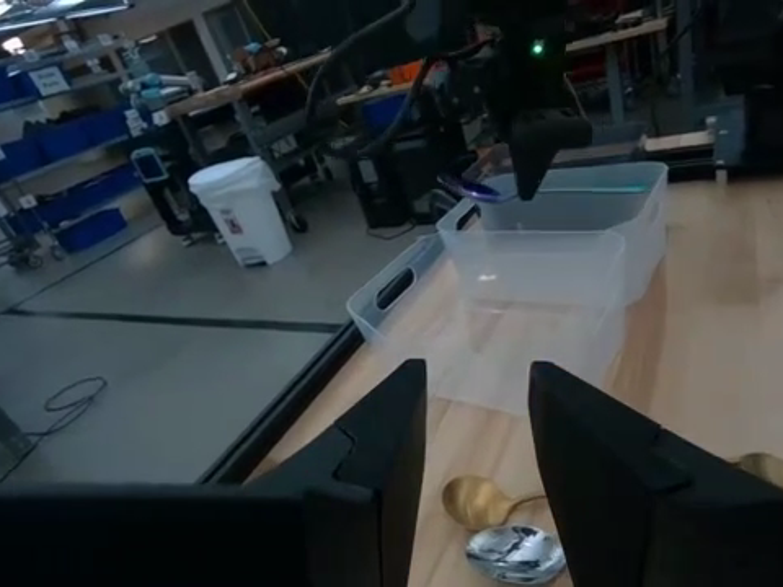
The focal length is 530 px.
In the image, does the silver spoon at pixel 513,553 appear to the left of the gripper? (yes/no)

No

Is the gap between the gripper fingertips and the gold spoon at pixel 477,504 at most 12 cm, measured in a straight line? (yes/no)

No

